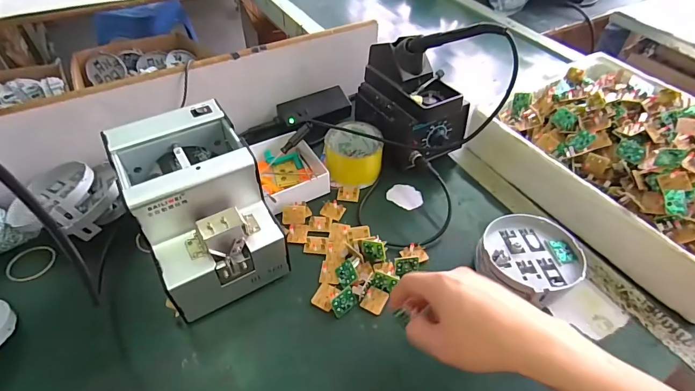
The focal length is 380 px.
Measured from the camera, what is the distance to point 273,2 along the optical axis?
1.052 metres

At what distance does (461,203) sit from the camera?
548mm

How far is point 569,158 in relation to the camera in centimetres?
51.1

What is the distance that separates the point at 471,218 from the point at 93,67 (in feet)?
3.992

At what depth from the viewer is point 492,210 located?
0.528 m

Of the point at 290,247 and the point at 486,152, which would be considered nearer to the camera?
the point at 290,247

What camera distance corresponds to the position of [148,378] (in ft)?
1.237

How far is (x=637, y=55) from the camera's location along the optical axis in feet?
2.654

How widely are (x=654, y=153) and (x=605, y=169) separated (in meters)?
0.055

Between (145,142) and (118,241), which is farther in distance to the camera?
(118,241)

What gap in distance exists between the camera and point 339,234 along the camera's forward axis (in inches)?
19.59

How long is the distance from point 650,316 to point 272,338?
42.6cm

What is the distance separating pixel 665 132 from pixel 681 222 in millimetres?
137

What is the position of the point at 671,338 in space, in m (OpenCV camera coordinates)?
(0.358, 0.158, 0.425)

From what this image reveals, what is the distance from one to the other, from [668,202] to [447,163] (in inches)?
10.82

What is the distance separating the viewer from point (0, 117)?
1.487 ft

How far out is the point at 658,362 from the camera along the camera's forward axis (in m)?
0.401

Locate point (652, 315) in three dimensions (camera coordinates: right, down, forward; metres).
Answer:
(0.348, 0.137, 0.438)

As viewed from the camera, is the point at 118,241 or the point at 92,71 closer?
the point at 118,241

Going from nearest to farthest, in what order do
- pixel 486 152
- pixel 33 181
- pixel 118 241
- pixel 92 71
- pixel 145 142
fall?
pixel 145 142, pixel 118 241, pixel 33 181, pixel 486 152, pixel 92 71

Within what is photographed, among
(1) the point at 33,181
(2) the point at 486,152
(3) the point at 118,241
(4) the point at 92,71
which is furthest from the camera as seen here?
(4) the point at 92,71

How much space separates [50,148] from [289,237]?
1.076 ft

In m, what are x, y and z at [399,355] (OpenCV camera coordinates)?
(0.055, 0.168, 0.404)
